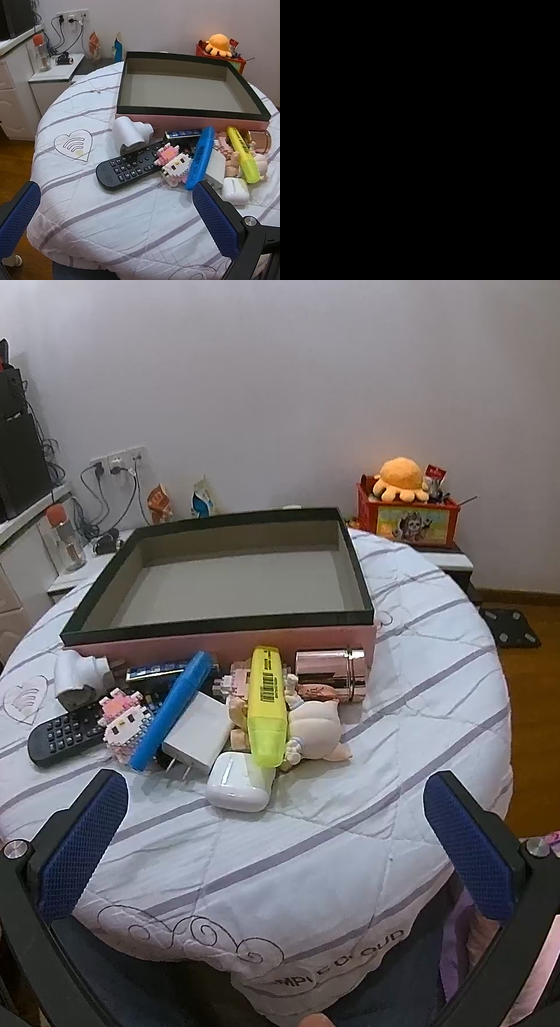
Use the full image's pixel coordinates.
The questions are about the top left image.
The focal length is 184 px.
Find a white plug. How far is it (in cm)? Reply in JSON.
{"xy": [131, 133], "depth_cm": 24.2}
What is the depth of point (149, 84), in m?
0.41
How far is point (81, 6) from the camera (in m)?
1.06
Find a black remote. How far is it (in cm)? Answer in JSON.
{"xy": [128, 168], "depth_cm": 24.1}
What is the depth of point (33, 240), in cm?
26.0
